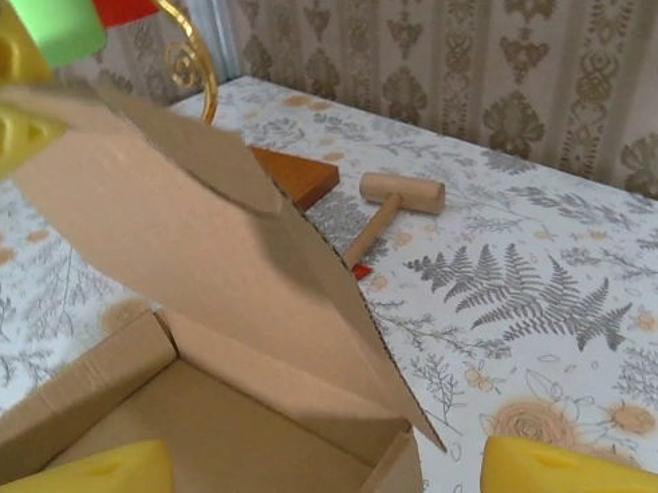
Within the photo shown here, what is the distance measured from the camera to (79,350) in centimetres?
37.0

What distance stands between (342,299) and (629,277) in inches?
11.83

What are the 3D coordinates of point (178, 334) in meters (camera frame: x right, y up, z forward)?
(-0.095, -0.056, 0.328)

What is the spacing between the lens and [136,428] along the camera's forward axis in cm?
30.3

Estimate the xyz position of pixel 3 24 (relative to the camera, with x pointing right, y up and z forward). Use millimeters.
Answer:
(-80, 55, 128)

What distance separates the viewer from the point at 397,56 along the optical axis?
605mm

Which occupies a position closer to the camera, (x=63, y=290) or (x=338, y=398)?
(x=338, y=398)

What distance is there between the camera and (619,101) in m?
0.451

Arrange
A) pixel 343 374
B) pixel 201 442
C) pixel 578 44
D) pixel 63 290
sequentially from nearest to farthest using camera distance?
pixel 343 374 < pixel 201 442 < pixel 63 290 < pixel 578 44

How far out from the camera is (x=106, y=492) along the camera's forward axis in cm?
7.0

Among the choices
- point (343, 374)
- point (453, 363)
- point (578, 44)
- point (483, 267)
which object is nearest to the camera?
point (343, 374)

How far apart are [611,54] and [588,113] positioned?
5.3 cm

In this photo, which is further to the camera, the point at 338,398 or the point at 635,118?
the point at 635,118

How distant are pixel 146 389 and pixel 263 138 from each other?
1.206 feet

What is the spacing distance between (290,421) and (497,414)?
0.119 meters

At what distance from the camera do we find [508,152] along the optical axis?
0.554 metres

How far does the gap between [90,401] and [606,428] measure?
0.963ft

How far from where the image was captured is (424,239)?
43.6 centimetres

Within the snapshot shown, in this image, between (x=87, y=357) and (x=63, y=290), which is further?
(x=63, y=290)

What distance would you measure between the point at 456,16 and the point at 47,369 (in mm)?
482

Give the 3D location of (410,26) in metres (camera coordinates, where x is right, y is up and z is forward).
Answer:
(0.088, 0.237, 0.572)

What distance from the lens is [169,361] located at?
341mm

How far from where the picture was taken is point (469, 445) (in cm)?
28.3
